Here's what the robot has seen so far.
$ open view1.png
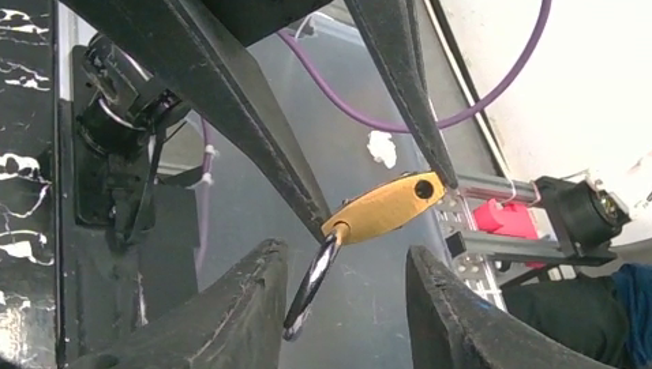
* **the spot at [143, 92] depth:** 48.2 cm.
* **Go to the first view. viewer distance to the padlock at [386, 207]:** 16.8 cm.
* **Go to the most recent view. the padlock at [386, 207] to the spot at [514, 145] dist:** 254.7 cm.
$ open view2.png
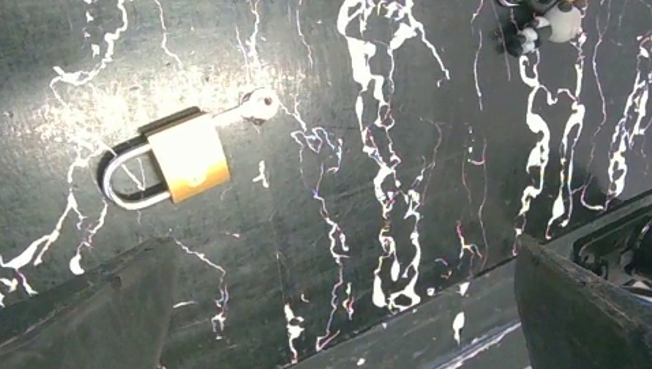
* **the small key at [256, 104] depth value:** 30.5 cm.
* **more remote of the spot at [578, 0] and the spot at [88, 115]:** The spot at [578, 0].
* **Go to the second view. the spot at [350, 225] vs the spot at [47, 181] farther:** The spot at [350, 225].
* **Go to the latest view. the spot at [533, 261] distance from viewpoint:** 13.2 cm.
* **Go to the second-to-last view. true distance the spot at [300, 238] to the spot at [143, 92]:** 25.6 cm.
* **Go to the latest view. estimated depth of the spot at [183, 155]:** 28.2 cm.
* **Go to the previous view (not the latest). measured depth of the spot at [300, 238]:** 66.3 cm.
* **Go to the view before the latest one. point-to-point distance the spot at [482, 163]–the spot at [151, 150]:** 211.8 cm.
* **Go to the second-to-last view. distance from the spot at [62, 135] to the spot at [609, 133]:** 216.5 cm.
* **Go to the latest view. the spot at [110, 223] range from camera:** 28.7 cm.
